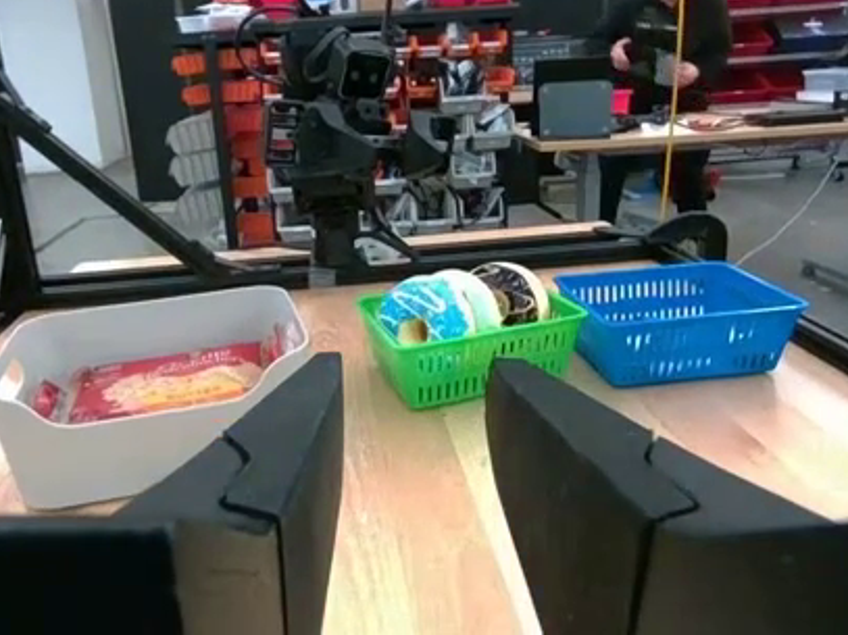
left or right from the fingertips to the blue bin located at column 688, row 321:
right
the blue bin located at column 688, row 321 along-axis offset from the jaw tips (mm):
331
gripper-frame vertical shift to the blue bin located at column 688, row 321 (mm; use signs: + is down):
147
